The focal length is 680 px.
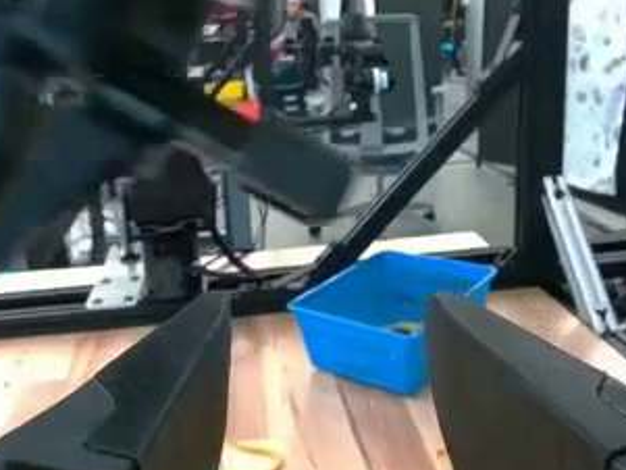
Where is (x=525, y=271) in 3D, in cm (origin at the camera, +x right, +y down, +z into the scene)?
(20.9, 3.5, 68.2)

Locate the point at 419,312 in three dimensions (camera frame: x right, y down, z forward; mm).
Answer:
(96, 71, 626)

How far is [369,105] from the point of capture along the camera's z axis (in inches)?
69.94

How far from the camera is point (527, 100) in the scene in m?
0.628

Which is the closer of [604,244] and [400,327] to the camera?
[400,327]

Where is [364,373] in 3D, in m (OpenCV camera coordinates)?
(0.038, 0.103, 0.515)

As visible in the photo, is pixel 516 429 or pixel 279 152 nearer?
pixel 516 429

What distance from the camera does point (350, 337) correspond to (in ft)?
1.659

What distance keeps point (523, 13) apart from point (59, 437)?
62.2 cm

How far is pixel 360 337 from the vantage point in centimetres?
50.0

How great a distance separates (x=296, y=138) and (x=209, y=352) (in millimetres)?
112

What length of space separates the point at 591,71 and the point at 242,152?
12.027ft

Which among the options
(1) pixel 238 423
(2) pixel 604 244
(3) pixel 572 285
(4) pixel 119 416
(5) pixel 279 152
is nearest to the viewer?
(4) pixel 119 416

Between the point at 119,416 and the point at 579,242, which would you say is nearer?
the point at 119,416

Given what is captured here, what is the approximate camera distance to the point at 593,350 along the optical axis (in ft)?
1.836

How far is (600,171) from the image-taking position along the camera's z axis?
351.8 cm

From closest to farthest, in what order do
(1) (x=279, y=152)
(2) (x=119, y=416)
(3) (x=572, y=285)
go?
1. (2) (x=119, y=416)
2. (1) (x=279, y=152)
3. (3) (x=572, y=285)

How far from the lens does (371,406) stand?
495 mm

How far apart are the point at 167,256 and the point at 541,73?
0.389 meters

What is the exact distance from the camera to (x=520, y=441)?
0.077 m

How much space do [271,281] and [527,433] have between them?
60.1 centimetres

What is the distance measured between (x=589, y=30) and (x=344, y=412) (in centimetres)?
343.9

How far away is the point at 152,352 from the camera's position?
80 mm
